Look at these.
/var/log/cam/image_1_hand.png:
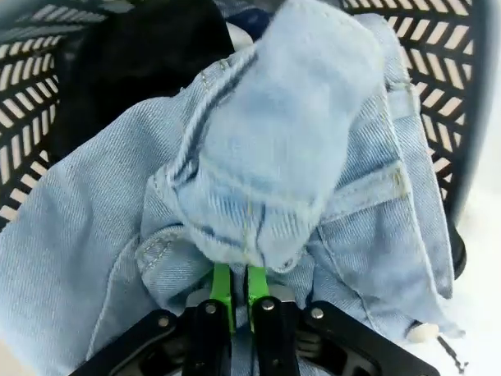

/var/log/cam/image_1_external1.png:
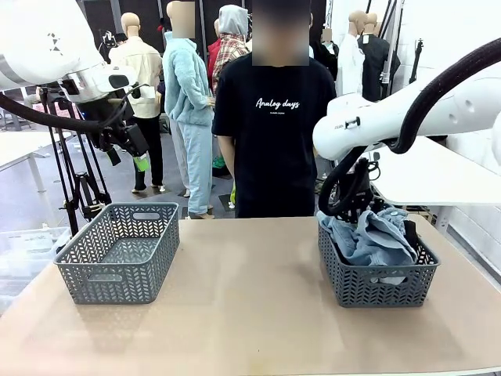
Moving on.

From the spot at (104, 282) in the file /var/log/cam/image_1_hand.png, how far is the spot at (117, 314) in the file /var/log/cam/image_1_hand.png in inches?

Around 0.6in

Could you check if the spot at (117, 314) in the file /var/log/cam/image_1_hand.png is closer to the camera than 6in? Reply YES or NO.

YES

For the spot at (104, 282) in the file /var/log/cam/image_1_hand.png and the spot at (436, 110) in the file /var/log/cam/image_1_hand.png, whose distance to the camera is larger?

The spot at (436, 110) in the file /var/log/cam/image_1_hand.png

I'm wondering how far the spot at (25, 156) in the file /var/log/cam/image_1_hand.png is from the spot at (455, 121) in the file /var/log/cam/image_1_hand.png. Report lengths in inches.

Around 8.3in

